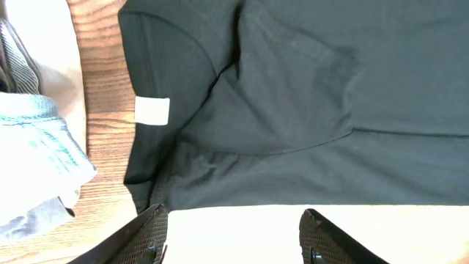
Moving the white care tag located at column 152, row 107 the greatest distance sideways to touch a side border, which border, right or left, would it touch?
right
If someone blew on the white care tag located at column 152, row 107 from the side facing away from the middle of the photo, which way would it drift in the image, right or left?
right
